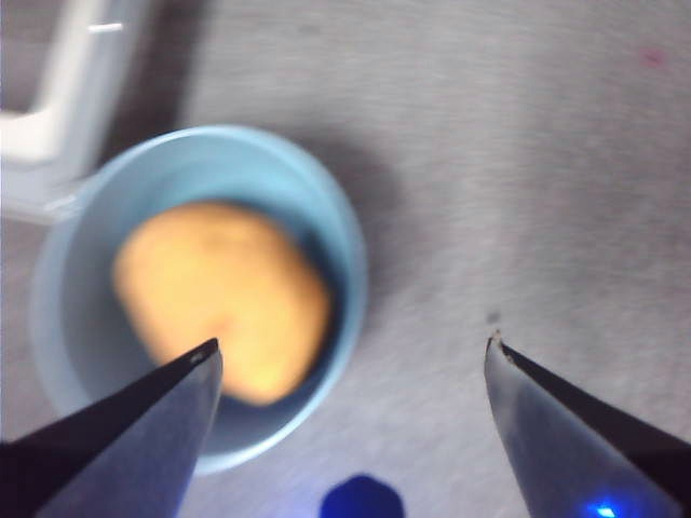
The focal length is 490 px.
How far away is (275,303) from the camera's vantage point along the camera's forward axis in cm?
18.0

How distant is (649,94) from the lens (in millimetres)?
218

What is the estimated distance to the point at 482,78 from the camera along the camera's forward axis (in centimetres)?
23.0

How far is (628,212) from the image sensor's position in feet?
0.70

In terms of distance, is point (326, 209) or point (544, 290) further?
point (544, 290)

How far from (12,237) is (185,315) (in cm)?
14.4

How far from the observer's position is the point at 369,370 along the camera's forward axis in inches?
8.72

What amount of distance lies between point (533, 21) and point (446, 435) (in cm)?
19.5

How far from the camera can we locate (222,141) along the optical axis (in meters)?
0.19

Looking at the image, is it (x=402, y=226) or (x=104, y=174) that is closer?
(x=104, y=174)

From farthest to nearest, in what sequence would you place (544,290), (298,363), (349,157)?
(349,157)
(544,290)
(298,363)

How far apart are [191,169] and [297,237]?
0.05 meters

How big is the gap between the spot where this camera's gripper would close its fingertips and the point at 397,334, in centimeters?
9.0

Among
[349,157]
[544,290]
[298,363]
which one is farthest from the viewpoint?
[349,157]

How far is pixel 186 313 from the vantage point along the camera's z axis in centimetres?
18.0

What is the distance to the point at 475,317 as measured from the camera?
21.7 centimetres

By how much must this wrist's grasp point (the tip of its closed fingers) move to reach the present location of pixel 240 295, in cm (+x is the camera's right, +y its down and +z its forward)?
(-4.2, -1.2, 4.5)

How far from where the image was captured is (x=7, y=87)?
26.9 cm

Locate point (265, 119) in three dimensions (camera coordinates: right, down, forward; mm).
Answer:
(-45, -69, 244)

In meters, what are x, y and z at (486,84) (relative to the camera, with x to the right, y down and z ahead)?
(0.062, -0.081, 0.229)

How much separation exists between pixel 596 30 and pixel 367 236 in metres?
0.14

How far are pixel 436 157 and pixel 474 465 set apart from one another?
15.8 centimetres

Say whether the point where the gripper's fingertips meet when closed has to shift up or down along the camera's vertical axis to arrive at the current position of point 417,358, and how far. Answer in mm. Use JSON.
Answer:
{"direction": "down", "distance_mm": 20}

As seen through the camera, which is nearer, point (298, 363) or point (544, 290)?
point (298, 363)

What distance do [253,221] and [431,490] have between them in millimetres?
138

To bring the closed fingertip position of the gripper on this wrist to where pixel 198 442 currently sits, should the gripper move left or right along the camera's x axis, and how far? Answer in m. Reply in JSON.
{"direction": "left", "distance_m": 0.025}

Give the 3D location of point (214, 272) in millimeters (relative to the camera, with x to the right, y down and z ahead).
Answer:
(-52, 6, 181)
